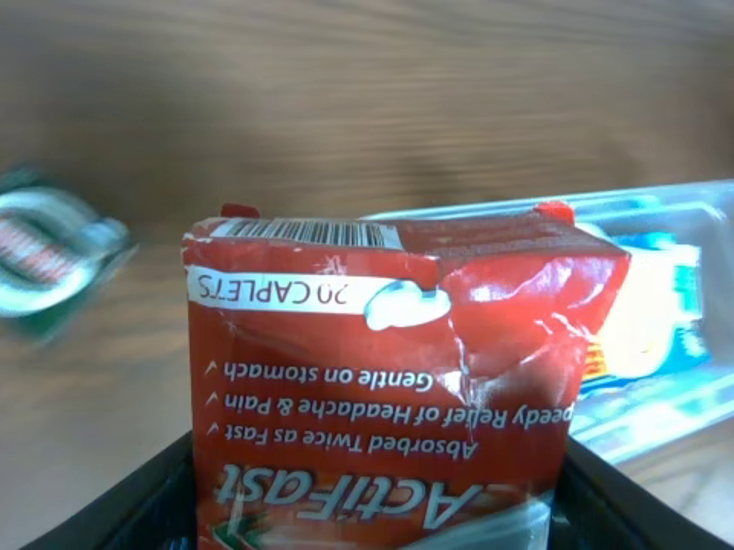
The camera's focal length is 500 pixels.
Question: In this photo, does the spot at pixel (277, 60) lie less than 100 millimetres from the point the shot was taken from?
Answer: No.

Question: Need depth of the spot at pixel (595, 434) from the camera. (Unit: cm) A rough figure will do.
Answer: Around 34 centimetres.

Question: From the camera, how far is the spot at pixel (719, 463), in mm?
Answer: Around 399 millimetres.

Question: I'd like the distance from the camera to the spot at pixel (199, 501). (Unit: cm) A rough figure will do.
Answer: Around 8 centimetres.

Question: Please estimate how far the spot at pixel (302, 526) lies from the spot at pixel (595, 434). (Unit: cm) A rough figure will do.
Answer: Around 32 centimetres.

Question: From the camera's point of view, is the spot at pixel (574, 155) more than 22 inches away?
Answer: No.

